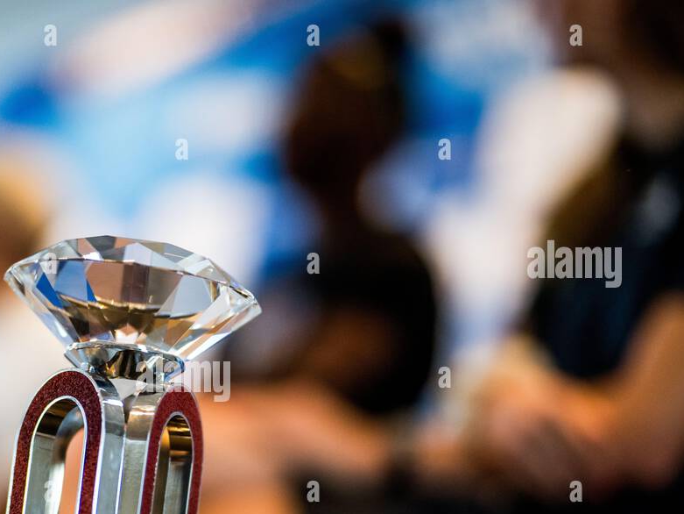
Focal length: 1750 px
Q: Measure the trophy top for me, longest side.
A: 14.8 centimeters
